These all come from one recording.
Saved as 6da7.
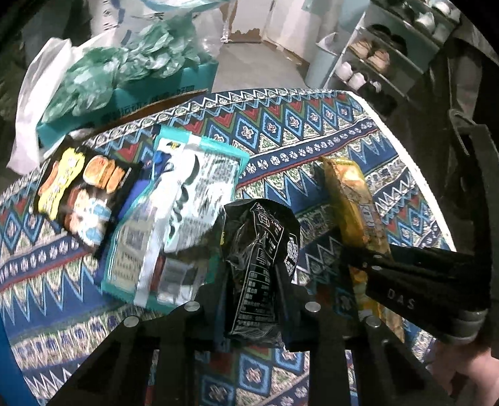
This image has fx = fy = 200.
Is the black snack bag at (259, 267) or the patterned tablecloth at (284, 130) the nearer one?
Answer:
the black snack bag
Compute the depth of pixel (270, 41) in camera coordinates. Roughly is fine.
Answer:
1309 millimeters
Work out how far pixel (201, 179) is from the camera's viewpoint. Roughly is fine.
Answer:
164 millimeters
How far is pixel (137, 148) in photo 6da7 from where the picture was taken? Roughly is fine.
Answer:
174 millimeters
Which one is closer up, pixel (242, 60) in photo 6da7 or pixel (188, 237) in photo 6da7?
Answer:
pixel (188, 237) in photo 6da7
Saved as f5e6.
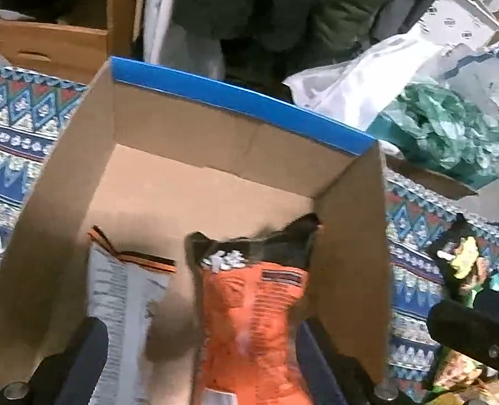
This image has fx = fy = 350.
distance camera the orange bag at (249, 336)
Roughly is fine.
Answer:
201 millimeters
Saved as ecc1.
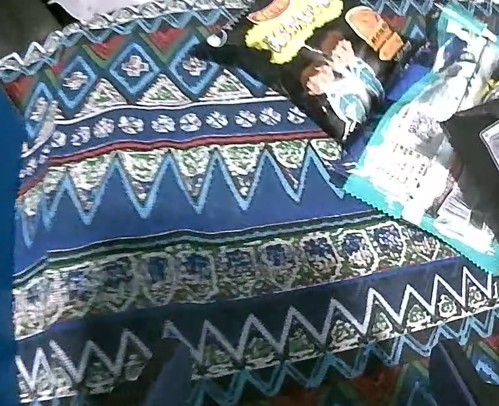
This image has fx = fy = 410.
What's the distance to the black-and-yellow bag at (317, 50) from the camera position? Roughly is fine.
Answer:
196 millimeters
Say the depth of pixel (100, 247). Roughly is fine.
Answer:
168 millimeters
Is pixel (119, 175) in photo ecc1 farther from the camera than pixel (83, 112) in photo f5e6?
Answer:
no
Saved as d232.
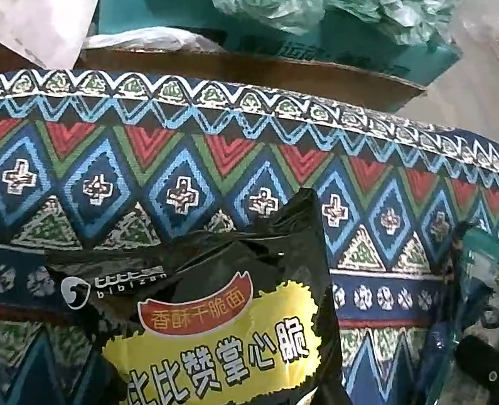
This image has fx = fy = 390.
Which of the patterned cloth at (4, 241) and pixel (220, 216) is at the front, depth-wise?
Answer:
the patterned cloth at (4, 241)
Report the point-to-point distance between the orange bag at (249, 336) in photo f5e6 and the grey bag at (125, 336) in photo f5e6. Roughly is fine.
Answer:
80 millimeters
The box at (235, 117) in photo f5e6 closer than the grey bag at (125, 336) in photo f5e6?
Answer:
no
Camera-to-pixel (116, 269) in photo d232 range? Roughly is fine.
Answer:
94 millimeters
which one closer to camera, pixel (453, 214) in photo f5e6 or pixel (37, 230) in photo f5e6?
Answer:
pixel (37, 230) in photo f5e6
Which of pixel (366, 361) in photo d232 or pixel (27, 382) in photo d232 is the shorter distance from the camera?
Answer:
pixel (27, 382) in photo d232
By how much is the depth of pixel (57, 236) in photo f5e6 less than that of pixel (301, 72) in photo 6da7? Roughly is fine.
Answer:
975 millimeters
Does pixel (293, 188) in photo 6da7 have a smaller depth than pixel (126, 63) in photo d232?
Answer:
yes
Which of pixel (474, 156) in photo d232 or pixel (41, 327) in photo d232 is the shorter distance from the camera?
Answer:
pixel (41, 327) in photo d232
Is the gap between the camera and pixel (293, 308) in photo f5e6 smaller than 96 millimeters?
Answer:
no
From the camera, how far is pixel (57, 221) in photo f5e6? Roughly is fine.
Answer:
217 millimeters
